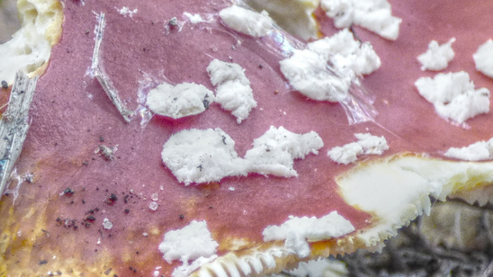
Prompt: depth of the fly agaric mushroom at pixel [143, 21]
No need to be exact.
Response: Roughly 6in from the viewpoint.

